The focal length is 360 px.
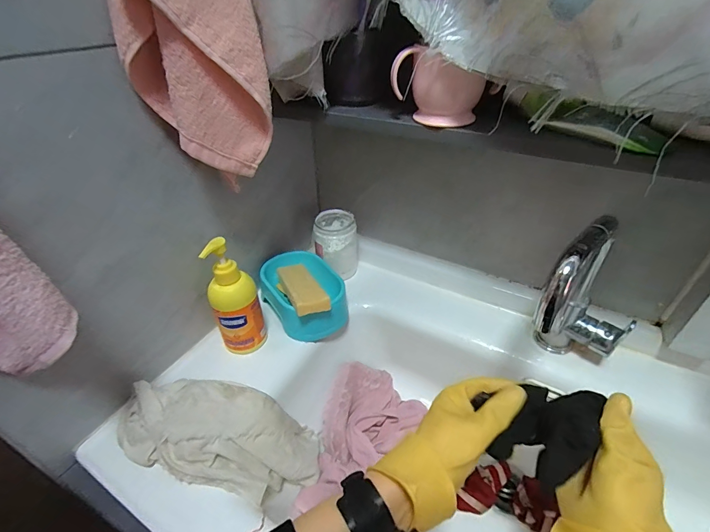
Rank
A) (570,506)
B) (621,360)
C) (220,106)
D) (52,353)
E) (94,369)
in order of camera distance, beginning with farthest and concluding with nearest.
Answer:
1. (621,360)
2. (94,369)
3. (220,106)
4. (570,506)
5. (52,353)

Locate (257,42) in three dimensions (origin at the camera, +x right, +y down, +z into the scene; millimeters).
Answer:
(-95, -217, 346)

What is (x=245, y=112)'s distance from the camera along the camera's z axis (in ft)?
1.269

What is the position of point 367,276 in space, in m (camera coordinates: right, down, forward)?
(0.023, 0.018, 0.633)

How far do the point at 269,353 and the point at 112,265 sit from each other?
23.1 centimetres

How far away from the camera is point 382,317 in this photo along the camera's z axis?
60.2 centimetres

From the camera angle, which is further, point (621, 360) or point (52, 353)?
point (621, 360)

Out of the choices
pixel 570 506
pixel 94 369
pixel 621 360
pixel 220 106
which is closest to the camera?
pixel 570 506

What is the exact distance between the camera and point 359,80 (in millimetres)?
439

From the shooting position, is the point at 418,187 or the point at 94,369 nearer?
the point at 94,369

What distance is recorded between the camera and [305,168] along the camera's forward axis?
609mm

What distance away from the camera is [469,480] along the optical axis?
1.583 ft

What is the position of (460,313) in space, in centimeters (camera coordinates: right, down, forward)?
(17.1, 7.7, 58.2)

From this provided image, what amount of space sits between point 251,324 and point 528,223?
1.423ft

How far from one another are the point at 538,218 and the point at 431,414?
345 mm

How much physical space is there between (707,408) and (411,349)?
1.215ft

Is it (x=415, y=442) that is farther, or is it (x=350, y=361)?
(x=350, y=361)

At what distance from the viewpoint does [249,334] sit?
1.616 ft

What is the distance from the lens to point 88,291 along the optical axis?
373 mm

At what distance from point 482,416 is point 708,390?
1.112ft

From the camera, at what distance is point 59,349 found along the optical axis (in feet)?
0.903

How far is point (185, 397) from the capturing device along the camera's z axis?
1.373 feet

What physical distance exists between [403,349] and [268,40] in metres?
0.464
